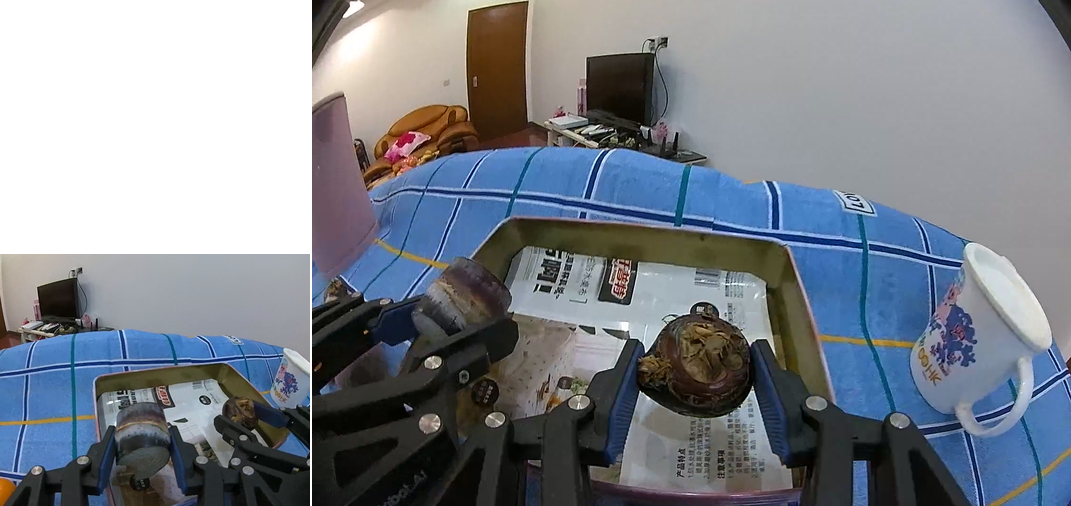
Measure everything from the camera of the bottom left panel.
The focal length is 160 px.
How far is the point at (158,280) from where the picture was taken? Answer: 106.8 centimetres
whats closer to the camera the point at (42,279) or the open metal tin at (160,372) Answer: the open metal tin at (160,372)
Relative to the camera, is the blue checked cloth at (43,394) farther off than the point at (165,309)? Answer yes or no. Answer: no
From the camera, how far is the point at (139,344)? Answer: 24.2 centimetres
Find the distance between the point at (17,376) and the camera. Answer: 17.6 centimetres
